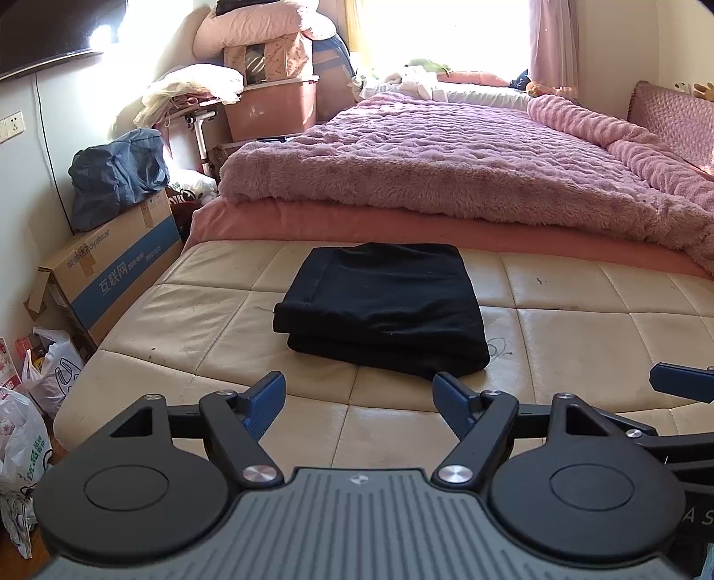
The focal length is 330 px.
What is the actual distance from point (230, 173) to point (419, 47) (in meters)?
1.990

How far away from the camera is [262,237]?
614 millimetres

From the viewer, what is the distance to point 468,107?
1627 mm

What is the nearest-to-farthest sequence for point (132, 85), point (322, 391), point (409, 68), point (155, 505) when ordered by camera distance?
point (155, 505), point (322, 391), point (132, 85), point (409, 68)

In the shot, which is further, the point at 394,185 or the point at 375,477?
the point at 394,185

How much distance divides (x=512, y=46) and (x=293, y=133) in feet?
5.658

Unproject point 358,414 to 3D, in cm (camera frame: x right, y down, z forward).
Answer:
(0.2, 10.9, 31.4)

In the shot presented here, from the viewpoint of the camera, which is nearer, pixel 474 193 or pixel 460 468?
pixel 460 468

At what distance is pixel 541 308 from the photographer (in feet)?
1.346

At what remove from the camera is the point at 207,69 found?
4.010 feet

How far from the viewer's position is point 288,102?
5.530ft

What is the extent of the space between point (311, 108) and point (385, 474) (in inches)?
85.92

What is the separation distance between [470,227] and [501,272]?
0.120 meters

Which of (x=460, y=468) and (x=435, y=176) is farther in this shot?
(x=435, y=176)

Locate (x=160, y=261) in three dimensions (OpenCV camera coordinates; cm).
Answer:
(-80.4, -17.1, 118.6)

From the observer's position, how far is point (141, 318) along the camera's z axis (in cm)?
45.0

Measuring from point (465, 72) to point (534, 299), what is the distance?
223.0cm

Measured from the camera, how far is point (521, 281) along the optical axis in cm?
45.6

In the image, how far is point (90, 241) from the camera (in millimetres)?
827

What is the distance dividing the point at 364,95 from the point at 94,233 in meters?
1.806

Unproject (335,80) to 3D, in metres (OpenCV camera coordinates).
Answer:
(-0.139, -1.512, 1.879)

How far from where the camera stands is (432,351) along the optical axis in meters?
0.356

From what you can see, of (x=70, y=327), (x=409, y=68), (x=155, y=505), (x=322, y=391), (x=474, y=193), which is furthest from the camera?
(x=409, y=68)
